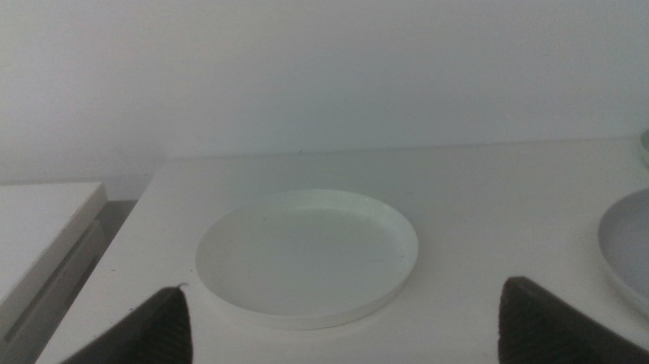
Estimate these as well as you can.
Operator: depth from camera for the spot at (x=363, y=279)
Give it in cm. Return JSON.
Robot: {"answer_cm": 39.9}
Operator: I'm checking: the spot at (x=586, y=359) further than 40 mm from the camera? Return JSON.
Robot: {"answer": true}
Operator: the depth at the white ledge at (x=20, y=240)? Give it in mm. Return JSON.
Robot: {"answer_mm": 485}
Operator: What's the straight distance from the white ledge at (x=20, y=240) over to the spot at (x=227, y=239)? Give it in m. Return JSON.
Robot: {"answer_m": 0.203}
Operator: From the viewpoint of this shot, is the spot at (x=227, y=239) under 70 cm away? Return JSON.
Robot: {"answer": true}
